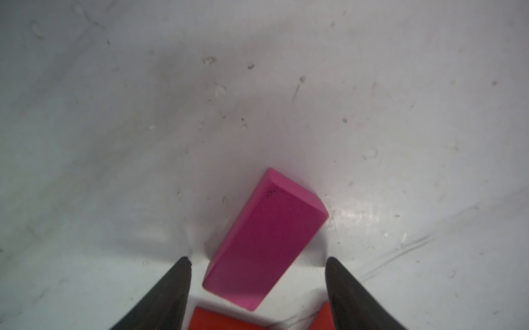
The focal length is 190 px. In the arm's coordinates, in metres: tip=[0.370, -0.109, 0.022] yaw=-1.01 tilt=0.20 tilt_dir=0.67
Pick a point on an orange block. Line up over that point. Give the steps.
Orange block: pixel (201, 319)
Spot straight below the gripper: (260, 267)
Error right in the picture: about -0.034 m
Error up in the picture: about -0.034 m
Picture right, in the arm's axes = (cos(yaw), sin(yaw)) = (cos(-1.01), sin(-1.01)) = (0.532, -0.847)
Picture up, in the arm's axes = (-sin(yaw), cos(yaw)) = (0.847, 0.532)
Move = error right * picture right + error up * picture up = -0.034 * (0.532, -0.847) + (-0.034) * (0.847, 0.532) = (-0.047, 0.011) m
New position = tip + move = (0.370, -0.109) + (-0.047, 0.011) = (0.323, -0.098) m
Distance to move = sqrt((-0.047)^2 + 0.011^2) = 0.048 m
Lined up to begin with (within 0.02 m)? 0.048 >= 0.02, so no
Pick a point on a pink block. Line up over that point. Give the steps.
Pink block: pixel (283, 214)
Spot straight below the gripper: (260, 267)
Error right in the picture: about 0.009 m
Error up in the picture: about 0.035 m
Picture right, in the arm's axes = (cos(yaw), sin(yaw)) = (cos(-1.01), sin(-1.01)) = (0.532, -0.847)
Picture up, in the arm's axes = (-sin(yaw), cos(yaw)) = (0.847, 0.532)
Move = error right * picture right + error up * picture up = 0.009 * (0.532, -0.847) + 0.035 * (0.847, 0.532) = (0.034, 0.011) m
New position = tip + move = (0.370, -0.109) + (0.034, 0.011) = (0.404, -0.098) m
Distance to move = sqrt(0.034^2 + 0.011^2) = 0.036 m
Lined up to begin with (within 0.02 m)? 0.036 >= 0.02, so no
